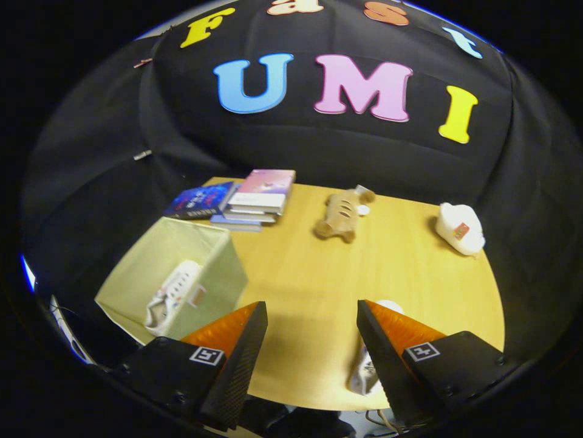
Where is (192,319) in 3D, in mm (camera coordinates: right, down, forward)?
(-154, 168, 237)

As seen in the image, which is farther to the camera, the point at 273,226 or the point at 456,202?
the point at 456,202

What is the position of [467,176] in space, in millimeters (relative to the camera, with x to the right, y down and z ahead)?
(757, -228, 598)

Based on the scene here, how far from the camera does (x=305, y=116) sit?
63.6 centimetres

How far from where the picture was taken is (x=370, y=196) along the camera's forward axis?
1.885 feet

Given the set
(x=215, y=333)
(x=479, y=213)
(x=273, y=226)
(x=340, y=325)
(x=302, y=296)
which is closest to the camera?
(x=215, y=333)

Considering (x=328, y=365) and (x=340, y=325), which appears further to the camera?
(x=340, y=325)

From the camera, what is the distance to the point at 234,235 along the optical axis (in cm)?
57.1

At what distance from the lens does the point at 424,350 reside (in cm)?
5.4

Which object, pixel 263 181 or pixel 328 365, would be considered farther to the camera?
pixel 263 181

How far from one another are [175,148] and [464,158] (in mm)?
1328

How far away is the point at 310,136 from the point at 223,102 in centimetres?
40.0

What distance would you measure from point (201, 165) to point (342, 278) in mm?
859

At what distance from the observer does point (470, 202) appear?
2.179 ft

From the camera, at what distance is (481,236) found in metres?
0.355

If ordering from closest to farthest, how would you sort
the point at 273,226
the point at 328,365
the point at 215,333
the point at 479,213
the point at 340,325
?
the point at 215,333
the point at 328,365
the point at 340,325
the point at 273,226
the point at 479,213

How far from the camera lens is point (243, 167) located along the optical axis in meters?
0.849

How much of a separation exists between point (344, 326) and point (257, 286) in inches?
8.36

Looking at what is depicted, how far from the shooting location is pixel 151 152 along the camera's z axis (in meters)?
0.797

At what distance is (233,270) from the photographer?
0.362 meters

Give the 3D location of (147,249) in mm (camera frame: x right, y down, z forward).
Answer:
(-319, 70, 350)

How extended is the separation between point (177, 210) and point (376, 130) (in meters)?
0.774

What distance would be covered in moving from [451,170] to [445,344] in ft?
2.849
